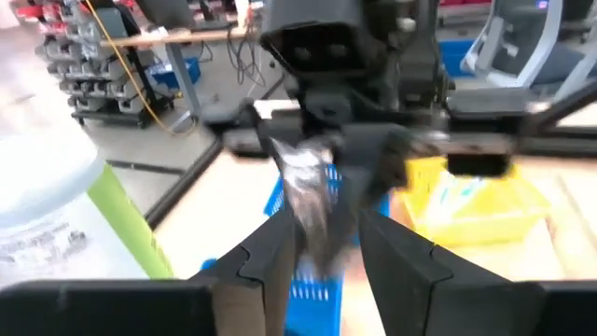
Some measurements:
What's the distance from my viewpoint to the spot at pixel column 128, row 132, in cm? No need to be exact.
284
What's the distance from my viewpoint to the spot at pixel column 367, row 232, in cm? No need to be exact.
9
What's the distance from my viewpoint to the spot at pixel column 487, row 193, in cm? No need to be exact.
38
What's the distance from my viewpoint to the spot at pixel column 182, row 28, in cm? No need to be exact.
215
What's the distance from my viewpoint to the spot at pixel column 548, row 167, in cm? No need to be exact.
45
